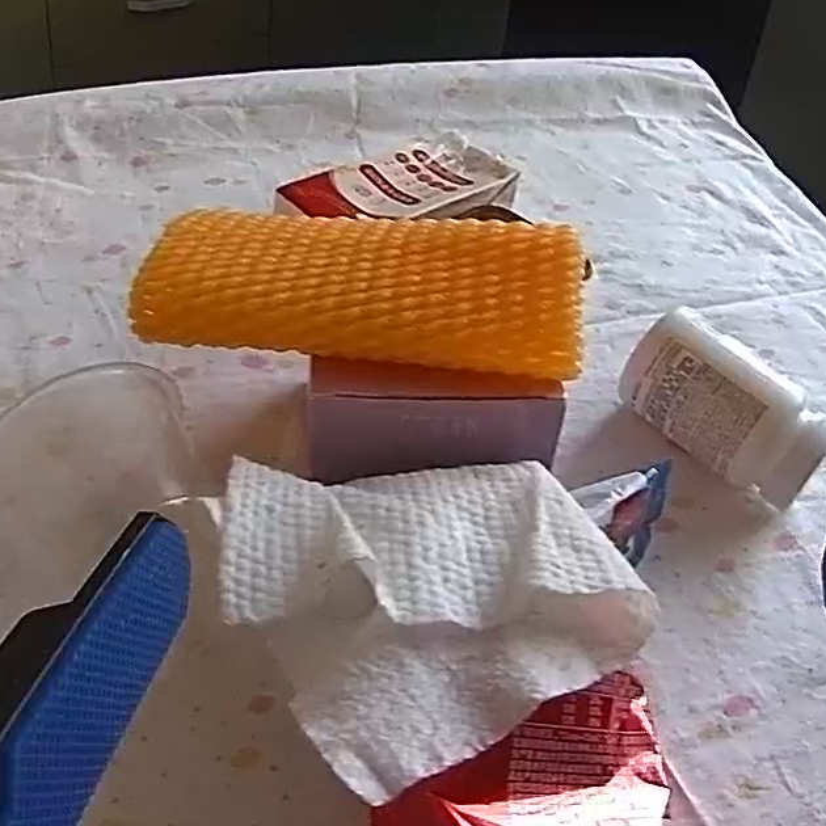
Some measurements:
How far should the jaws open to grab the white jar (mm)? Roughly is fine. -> about 47 mm
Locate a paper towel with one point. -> [426, 597]
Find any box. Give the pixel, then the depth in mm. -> [433, 426], 240 mm
